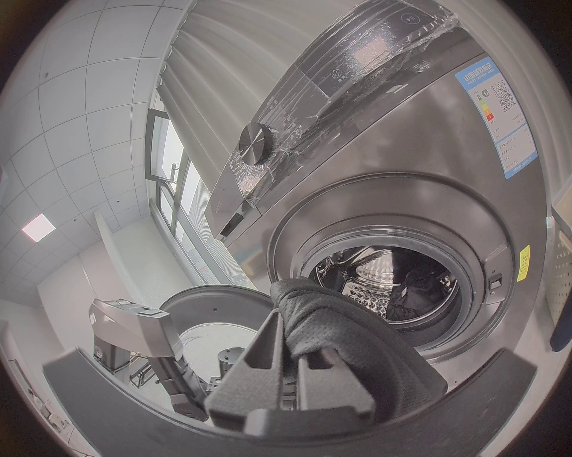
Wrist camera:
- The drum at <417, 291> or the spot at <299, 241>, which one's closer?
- the spot at <299, 241>
